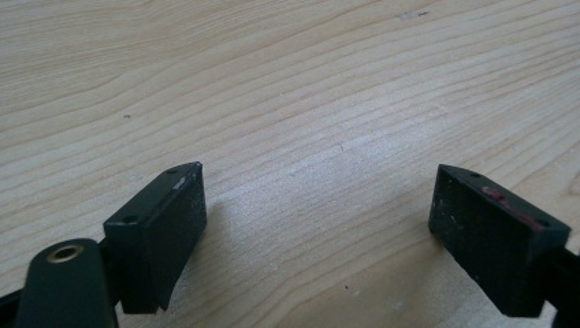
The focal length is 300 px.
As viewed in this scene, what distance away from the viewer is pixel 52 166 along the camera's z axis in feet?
0.38

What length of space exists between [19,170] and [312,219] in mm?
115

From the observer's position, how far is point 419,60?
14.3cm

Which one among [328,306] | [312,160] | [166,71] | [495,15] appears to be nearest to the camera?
[328,306]

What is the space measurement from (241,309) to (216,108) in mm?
80

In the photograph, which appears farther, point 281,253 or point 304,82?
point 304,82

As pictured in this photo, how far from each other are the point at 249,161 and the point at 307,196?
26 millimetres

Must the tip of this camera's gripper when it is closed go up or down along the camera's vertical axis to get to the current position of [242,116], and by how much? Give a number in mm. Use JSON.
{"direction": "up", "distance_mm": 28}

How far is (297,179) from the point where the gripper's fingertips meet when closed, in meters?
0.007

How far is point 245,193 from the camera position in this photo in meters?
0.11

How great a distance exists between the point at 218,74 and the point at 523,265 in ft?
0.42

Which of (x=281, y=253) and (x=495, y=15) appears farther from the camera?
(x=495, y=15)

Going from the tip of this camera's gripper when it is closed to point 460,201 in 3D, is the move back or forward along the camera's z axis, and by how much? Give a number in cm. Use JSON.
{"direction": "back", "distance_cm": 3.5}

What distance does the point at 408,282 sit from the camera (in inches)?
3.85

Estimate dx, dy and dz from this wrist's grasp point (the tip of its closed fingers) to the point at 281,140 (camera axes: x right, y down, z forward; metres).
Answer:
(-0.013, -0.017, 0.008)

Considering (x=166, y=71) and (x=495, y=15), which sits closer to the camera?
(x=166, y=71)

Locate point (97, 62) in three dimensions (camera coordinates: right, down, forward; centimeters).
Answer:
(-9.2, -4.9, 14.1)

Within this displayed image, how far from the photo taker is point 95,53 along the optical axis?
0.14m

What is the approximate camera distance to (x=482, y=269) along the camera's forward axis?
7.3 cm

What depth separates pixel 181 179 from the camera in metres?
0.08

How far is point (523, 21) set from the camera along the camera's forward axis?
156 mm

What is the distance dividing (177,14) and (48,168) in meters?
0.10

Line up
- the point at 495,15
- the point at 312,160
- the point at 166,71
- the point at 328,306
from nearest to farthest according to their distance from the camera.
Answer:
the point at 328,306
the point at 312,160
the point at 166,71
the point at 495,15

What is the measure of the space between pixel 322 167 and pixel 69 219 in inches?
3.72

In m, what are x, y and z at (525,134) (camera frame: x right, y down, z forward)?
(0.099, -0.013, 0.124)

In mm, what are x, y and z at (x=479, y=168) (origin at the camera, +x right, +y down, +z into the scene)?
(75, 2, 117)

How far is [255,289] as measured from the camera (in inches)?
3.79
